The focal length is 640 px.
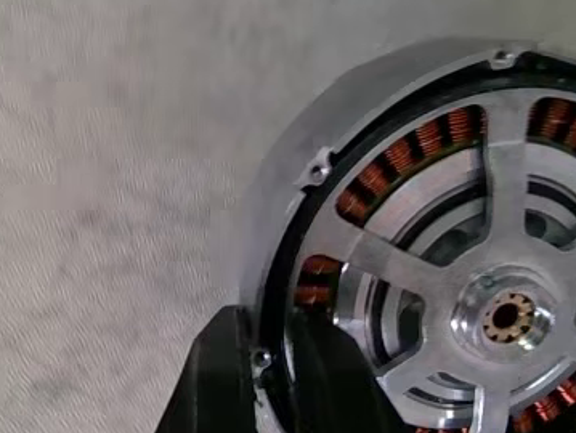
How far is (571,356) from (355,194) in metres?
0.046

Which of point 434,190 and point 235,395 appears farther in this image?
point 434,190

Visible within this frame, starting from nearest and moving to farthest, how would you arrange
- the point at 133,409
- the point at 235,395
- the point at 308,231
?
the point at 235,395, the point at 308,231, the point at 133,409

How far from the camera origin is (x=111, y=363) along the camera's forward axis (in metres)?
0.159

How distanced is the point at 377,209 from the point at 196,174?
0.082 meters

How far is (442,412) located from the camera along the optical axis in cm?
10.8

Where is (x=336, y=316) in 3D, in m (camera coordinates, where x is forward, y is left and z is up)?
(0.101, -0.007, -0.016)

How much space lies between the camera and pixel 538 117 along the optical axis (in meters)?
0.103

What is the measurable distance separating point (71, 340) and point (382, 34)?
0.417 feet

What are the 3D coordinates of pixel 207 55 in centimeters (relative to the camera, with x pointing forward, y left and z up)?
(17.7, 2.3, 4.5)

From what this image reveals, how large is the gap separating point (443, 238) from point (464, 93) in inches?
0.92

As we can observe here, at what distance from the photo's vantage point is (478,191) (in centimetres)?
10.6

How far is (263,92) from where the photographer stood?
182 millimetres

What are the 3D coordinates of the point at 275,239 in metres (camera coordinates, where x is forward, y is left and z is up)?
(0.096, 0.002, -0.004)

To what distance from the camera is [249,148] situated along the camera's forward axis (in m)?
0.179

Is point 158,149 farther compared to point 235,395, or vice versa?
point 158,149

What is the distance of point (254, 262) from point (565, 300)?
1.98 inches

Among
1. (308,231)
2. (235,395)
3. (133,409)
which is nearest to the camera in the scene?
(235,395)

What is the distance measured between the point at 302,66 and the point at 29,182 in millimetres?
84

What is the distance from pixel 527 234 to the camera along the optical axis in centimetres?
10.4

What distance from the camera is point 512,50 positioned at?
0.099m

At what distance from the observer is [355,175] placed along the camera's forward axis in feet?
0.312

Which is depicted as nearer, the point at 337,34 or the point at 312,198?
the point at 312,198
